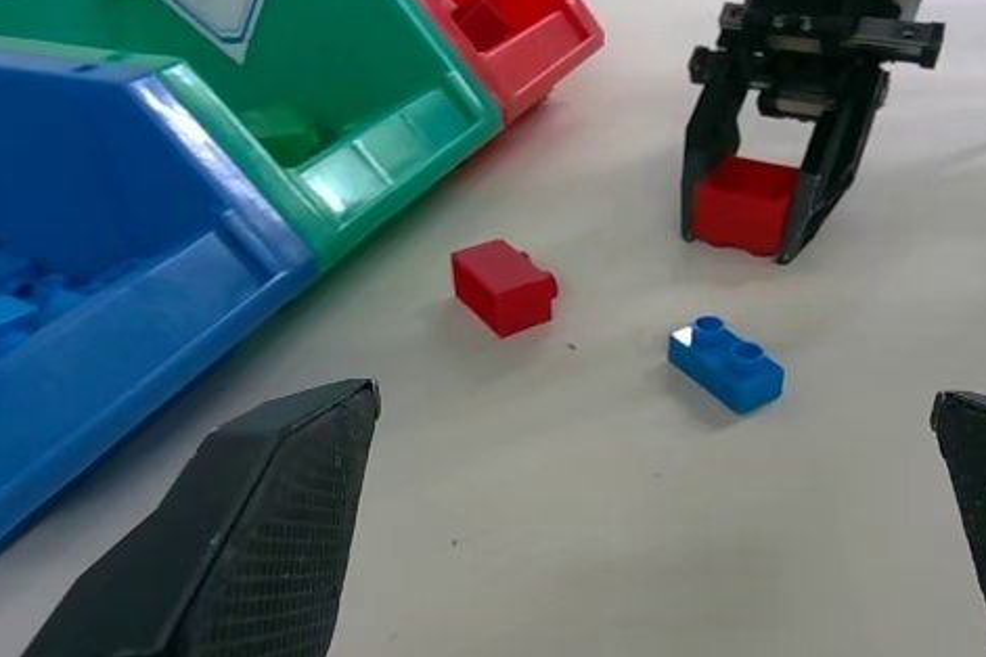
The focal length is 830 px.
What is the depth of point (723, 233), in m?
0.28
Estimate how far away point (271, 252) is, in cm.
20.8
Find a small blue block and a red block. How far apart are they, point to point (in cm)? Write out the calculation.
Small blue block: pixel (721, 363), depth ≈ 21.6 cm
Red block: pixel (503, 285), depth ≈ 23.9 cm
Gap across the image ≈ 6.3 cm
Depth gap = 23.9 - 21.6 = 2.3 cm
Straight-line distance = √(gap across the image² + depth gap²) = √(6.3² + 2.3²) = 6.7 cm
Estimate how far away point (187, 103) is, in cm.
20.5
